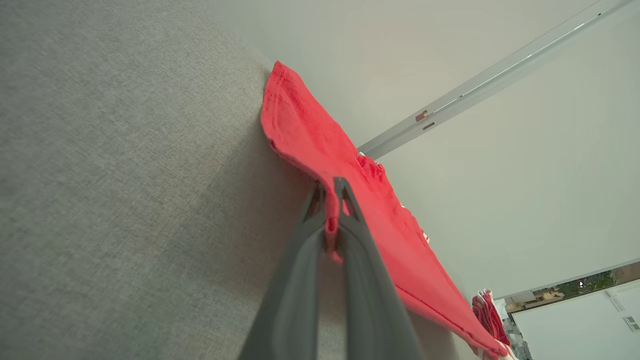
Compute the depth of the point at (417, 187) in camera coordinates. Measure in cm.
82.8cm
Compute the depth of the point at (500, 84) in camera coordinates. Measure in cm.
61.0cm
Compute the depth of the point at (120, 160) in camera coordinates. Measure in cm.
13.6cm
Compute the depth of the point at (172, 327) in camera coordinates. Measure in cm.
12.0cm
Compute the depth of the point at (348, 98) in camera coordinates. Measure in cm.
67.4cm
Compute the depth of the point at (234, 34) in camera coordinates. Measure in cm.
31.9cm
